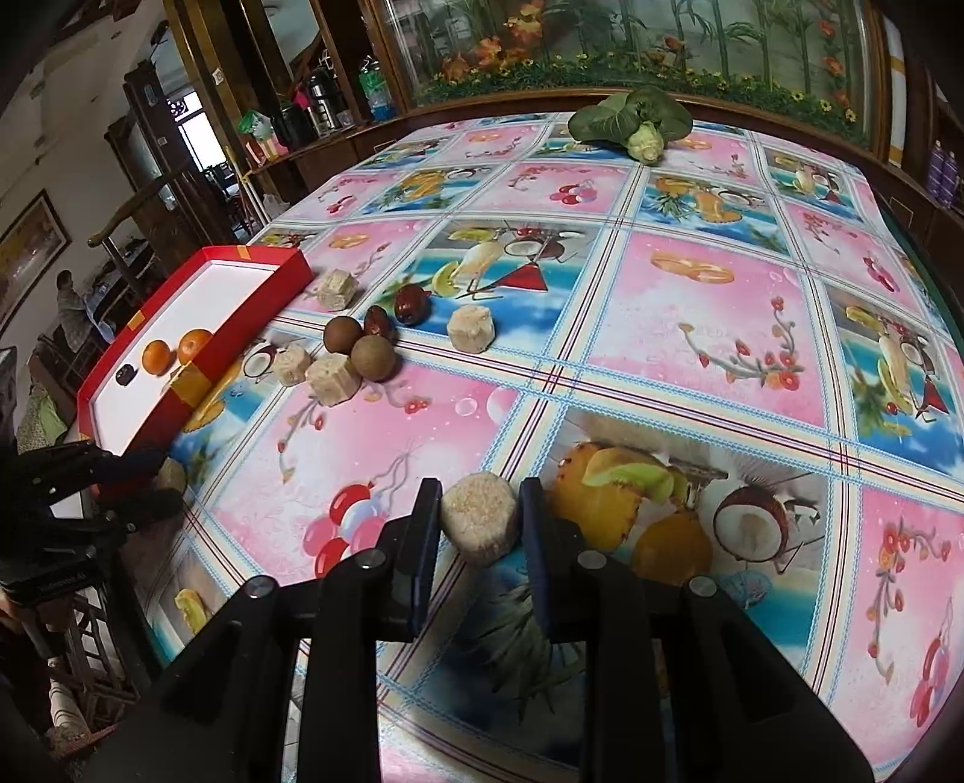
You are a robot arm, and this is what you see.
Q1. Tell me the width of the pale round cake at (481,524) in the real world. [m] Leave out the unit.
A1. 0.025

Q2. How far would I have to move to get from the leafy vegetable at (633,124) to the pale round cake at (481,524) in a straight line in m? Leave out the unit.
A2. 0.402

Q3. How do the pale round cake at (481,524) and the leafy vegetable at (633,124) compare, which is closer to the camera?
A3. pale round cake

